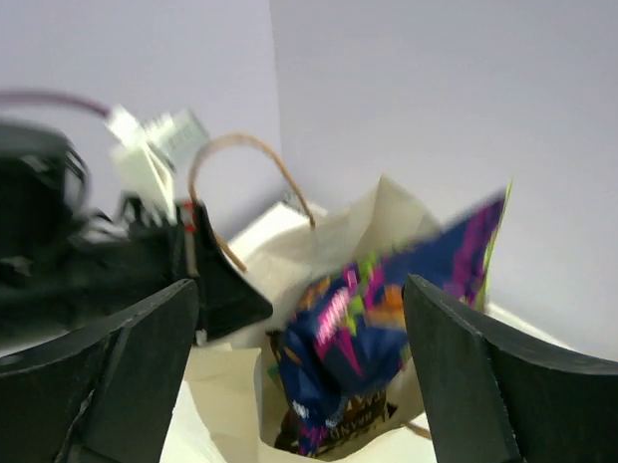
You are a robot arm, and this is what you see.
Estimate, in the real 3D scene, the distance from the surface at column 355, row 106 to the surface at column 51, row 16. [m] A rough figure will do. Leave out the unit.
0.38
What distance is the surface at column 308, row 125 from the camera at (m)? A rough figure will do. Leave out the unit.
0.69
What's farther from the viewpoint: the surface at column 355, row 106 or the surface at column 563, row 50?
surface at column 355, row 106
If I'm looking through this camera, how far away is the surface at column 498, row 138 (m)? A rough figure will do. Leave out the unit.
0.47
What's the 3D distance the surface at column 308, row 125 to the surface at column 92, row 269 (m)? A rough figure will do. Leave out the unit.
0.53
Who is nearer to the camera, the surface at column 92, row 269 or the surface at column 51, row 16?
surface at column 92, row 269
Find the real distance, not the image one, between the surface at column 498, row 138 and the surface at column 482, row 187. [m] A rough figure will do. Leave out the unit.
0.07
